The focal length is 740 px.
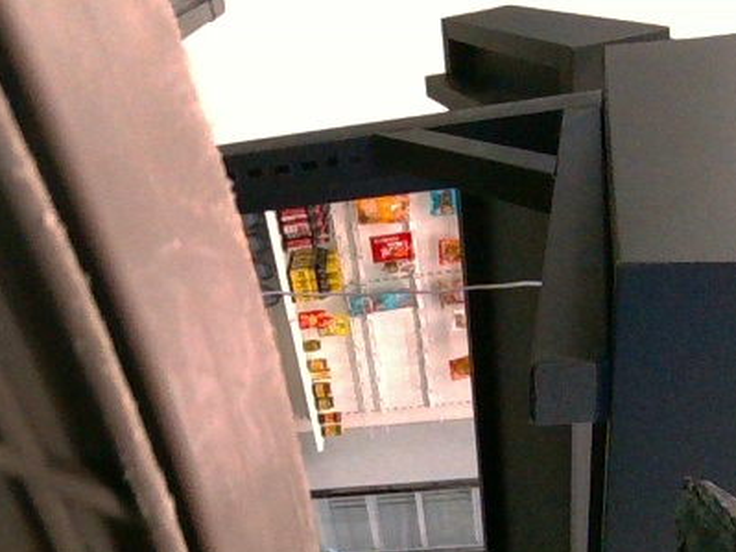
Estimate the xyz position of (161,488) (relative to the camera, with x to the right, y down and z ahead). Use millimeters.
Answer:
(-19, 20, 66)

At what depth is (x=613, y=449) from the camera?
0.997 ft

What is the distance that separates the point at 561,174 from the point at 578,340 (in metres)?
0.21

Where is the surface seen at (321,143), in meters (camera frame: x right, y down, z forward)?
(-0.042, -0.118, 0.671)

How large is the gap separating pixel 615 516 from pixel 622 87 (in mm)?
295

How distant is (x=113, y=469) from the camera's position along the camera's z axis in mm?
66

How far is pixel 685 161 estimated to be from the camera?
0.36 m

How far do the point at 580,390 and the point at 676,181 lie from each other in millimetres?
107

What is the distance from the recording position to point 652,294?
0.895ft

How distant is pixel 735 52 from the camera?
0.55m

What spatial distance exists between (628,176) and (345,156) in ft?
1.17

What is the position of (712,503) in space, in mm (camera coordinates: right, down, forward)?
(42, 28, 90)

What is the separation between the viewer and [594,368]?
0.964ft

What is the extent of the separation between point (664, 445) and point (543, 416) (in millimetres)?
49

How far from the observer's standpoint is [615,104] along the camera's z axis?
0.47m

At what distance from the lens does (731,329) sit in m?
0.27

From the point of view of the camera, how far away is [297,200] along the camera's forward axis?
27.49 inches
